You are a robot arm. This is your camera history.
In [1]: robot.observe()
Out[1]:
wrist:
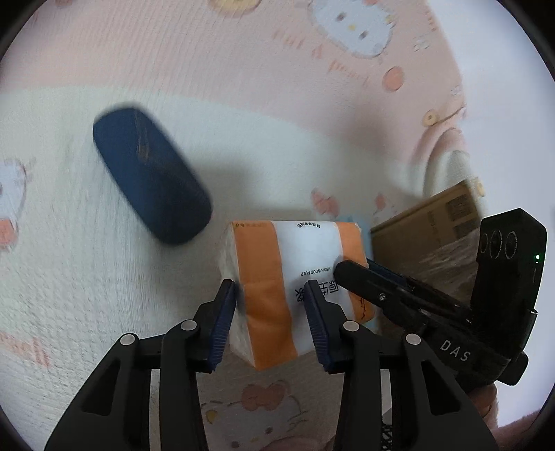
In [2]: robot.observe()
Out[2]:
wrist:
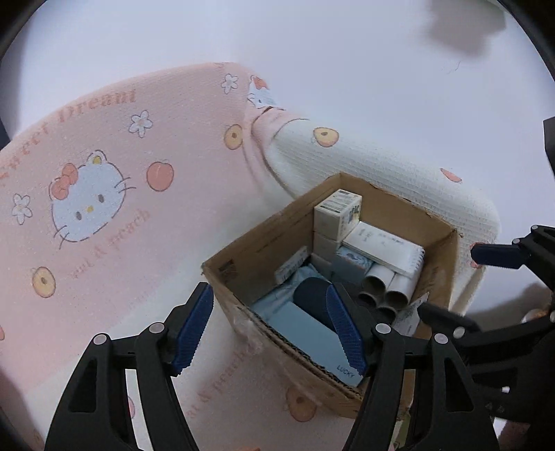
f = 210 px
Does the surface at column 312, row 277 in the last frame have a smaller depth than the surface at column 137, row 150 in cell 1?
no
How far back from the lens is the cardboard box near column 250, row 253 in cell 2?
11.3 inches
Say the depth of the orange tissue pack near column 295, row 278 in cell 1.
4.9 inches
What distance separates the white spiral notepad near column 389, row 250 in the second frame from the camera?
12.6 inches
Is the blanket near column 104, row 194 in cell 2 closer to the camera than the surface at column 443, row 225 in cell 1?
no
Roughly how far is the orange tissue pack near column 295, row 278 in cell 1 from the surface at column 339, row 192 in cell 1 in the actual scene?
10.0 inches
